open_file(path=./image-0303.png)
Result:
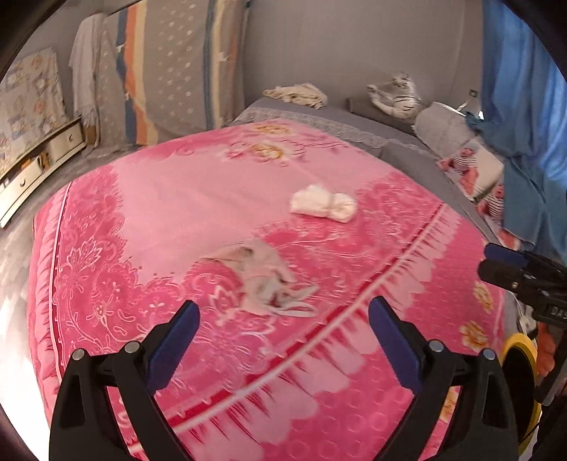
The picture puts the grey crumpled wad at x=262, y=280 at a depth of 17.3 cm.
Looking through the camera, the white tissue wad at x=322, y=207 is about 26.3 cm away.
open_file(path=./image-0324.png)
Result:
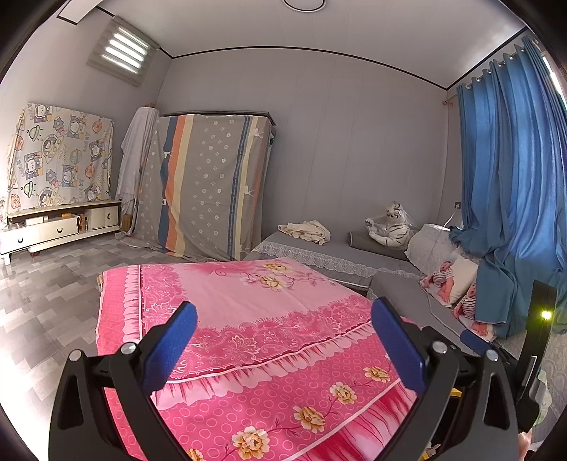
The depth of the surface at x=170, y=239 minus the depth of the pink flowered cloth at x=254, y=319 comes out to 180.8 cm.
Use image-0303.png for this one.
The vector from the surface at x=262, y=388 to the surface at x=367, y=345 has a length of 9.5 cm.
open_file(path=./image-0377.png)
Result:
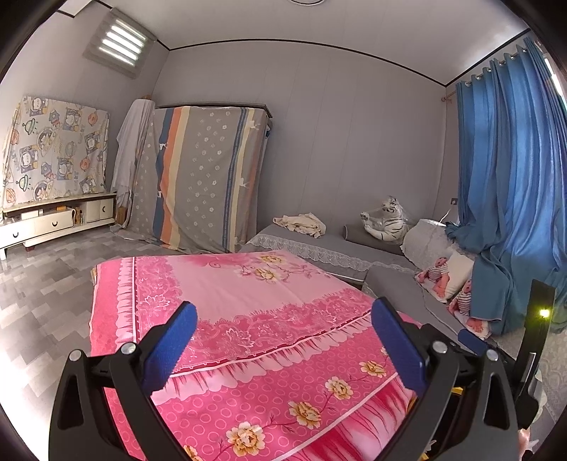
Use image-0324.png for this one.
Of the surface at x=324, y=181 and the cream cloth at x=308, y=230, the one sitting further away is the surface at x=324, y=181.
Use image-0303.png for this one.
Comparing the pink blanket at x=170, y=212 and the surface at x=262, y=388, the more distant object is the pink blanket at x=170, y=212.
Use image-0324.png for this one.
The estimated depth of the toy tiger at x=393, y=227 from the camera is 221.7 cm.
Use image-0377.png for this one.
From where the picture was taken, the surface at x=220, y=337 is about 37.2 cm away.
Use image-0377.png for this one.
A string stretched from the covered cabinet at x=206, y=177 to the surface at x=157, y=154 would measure 77.0 cm.
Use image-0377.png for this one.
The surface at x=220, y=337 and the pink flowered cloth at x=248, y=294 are 18.9 cm apart.
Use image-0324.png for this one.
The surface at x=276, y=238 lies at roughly 189.9 cm from the camera.
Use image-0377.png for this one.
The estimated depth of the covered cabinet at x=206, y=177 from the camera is 209.8 cm.
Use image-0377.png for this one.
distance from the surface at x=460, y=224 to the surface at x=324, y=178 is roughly 157.9 cm
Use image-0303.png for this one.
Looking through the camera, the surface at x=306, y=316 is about 18.1 cm away.
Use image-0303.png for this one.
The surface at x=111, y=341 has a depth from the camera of 12.7 cm.
